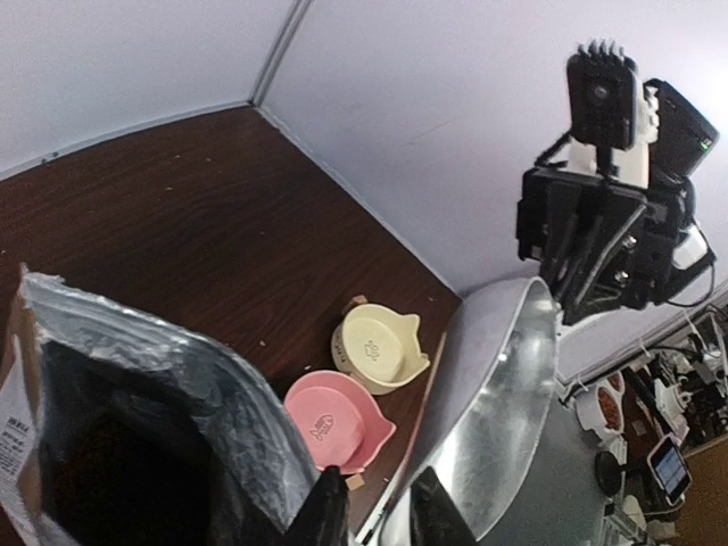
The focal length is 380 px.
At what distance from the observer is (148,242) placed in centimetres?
47.3

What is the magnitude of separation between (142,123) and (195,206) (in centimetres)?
24.4

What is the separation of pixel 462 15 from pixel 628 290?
615mm

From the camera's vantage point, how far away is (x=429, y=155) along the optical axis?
0.726m

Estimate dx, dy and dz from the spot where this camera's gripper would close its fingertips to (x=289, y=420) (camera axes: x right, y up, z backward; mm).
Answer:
(-39, -8, -68)

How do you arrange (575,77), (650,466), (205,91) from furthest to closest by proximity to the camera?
1. (205,91)
2. (650,466)
3. (575,77)

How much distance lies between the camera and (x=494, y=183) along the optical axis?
0.687 m

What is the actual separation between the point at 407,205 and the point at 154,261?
0.518m

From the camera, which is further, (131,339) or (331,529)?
(131,339)

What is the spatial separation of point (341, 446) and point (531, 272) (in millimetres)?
514

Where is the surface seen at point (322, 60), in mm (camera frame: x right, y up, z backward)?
(-112, 484, -731)

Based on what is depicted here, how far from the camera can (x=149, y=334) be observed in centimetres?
14.5

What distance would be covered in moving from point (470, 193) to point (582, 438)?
1.952 ft

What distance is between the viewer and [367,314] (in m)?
0.562

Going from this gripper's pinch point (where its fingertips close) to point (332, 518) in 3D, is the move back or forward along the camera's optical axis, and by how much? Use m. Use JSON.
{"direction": "back", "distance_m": 0.022}

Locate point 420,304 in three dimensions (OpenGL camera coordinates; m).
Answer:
(0.085, -0.037, -0.700)

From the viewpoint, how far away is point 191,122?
663mm

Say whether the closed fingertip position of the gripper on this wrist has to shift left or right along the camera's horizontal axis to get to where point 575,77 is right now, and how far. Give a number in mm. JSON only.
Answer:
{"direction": "right", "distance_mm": 95}

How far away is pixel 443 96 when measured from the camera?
65.6 centimetres

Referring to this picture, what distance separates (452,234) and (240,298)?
459 millimetres

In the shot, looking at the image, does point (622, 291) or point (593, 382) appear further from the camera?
point (593, 382)

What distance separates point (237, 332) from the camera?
0.476 m

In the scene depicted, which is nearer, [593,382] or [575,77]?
[575,77]

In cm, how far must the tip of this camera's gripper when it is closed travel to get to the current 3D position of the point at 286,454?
7.8

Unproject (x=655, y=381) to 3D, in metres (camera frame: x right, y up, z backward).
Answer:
(0.991, -0.342, -1.069)

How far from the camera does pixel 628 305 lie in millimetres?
190

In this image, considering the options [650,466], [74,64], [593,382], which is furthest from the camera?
[593,382]
